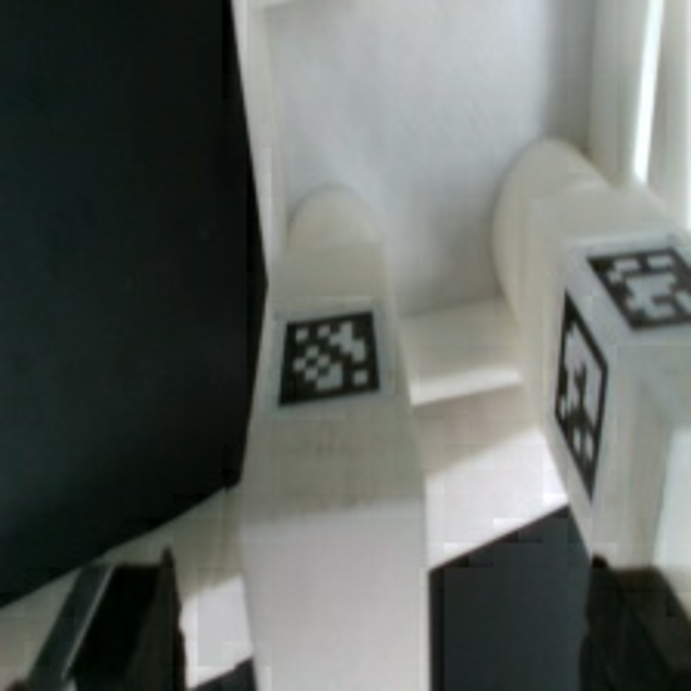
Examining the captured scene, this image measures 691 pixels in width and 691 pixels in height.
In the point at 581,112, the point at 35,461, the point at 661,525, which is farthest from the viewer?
the point at 35,461

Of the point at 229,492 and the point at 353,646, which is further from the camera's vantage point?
the point at 229,492

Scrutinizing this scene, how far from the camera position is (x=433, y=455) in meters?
0.154

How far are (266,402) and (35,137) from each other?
105mm

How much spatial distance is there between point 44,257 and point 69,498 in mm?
55

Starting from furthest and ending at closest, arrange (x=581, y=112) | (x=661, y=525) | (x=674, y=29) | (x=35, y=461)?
(x=35, y=461) > (x=581, y=112) > (x=674, y=29) > (x=661, y=525)

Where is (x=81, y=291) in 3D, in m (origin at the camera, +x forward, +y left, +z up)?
(0.162, 0.089, 0.009)

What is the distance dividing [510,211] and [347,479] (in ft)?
0.283

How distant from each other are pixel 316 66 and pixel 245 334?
57 millimetres

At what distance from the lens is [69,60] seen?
14.2 cm

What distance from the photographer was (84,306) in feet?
0.536

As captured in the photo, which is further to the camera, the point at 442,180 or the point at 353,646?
the point at 442,180

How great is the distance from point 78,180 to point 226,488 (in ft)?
0.255

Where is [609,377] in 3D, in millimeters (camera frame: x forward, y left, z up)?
(92, -49, -4)

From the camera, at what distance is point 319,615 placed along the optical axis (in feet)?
0.262

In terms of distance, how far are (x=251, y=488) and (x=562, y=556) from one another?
16.5 cm

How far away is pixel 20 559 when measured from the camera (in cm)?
19.0

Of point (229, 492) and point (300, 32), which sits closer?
point (300, 32)

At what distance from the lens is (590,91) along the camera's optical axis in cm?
14.4

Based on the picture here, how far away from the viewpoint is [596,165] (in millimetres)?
141

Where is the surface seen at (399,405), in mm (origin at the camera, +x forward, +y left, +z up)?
(89, -9, -7)

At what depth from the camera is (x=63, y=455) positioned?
178 mm

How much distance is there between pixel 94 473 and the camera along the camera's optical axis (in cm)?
18.1
